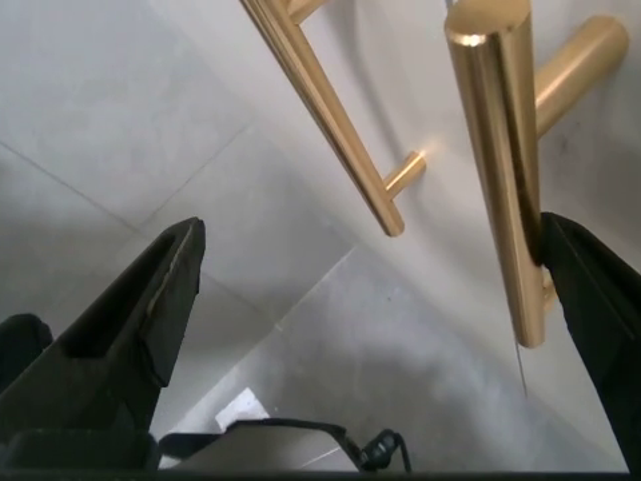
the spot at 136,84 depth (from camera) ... 621 millimeters
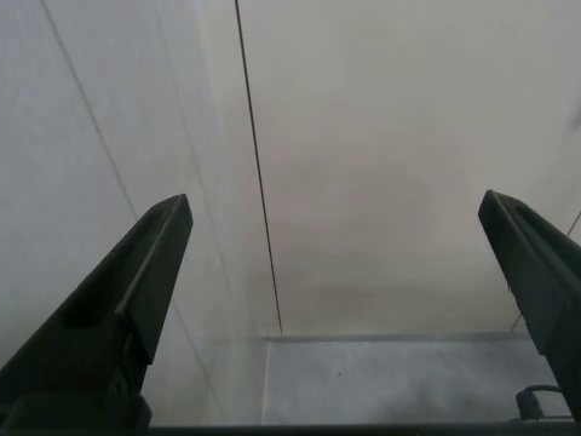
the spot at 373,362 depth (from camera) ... 705 millimeters
